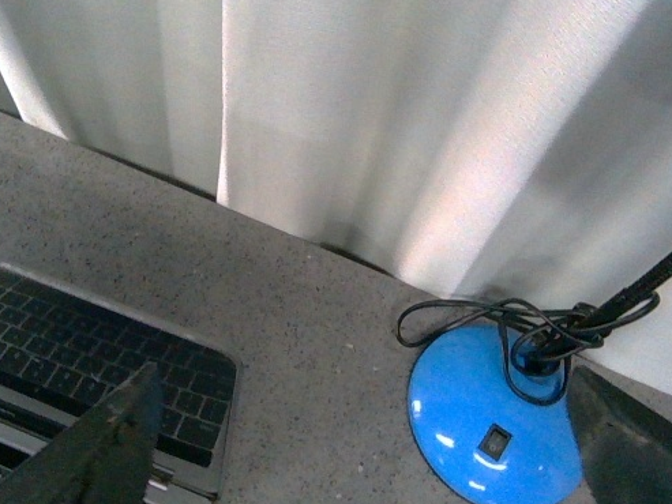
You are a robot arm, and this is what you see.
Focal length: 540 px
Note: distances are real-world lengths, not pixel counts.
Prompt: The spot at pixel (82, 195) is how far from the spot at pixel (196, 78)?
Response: roughly 14.0 cm

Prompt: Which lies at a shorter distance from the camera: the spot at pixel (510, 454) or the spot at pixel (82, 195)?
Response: the spot at pixel (510, 454)

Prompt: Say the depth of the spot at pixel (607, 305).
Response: roughly 33.2 cm

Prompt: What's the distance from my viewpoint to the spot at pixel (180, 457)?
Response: roughly 34.4 cm

